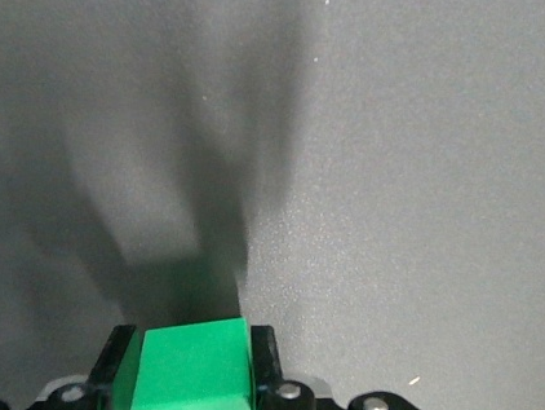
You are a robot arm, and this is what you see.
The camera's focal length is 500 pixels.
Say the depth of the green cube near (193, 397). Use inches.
5.5 in
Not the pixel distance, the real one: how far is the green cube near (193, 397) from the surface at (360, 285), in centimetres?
7.4 cm
